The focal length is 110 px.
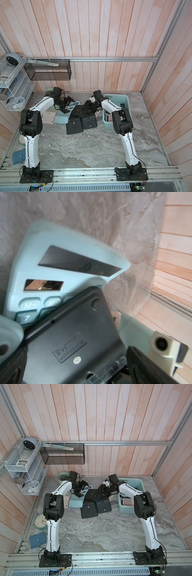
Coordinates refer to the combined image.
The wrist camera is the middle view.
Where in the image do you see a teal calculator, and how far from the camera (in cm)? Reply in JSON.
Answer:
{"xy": [67, 266], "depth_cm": 8.0}

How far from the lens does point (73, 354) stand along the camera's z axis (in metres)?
0.10

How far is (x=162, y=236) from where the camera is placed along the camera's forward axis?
338 mm

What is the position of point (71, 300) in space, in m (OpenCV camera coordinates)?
(-0.024, 0.011, 0.100)

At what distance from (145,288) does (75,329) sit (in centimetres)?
43.2

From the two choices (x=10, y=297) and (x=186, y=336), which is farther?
(x=186, y=336)

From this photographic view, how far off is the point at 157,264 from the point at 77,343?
0.46 m

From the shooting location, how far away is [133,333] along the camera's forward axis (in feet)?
1.06

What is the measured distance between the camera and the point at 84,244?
0.07 metres

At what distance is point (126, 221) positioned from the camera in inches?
6.40

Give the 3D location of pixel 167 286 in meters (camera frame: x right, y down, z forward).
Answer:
(0.322, -0.008, 0.567)

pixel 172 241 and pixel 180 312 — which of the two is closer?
pixel 172 241

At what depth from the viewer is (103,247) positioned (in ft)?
0.27

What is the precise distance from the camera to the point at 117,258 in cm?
10.3

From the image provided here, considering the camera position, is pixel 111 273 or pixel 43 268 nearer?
pixel 43 268

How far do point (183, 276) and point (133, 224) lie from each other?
1.193 feet

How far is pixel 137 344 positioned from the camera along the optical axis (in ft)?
1.02

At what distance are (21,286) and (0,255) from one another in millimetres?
28
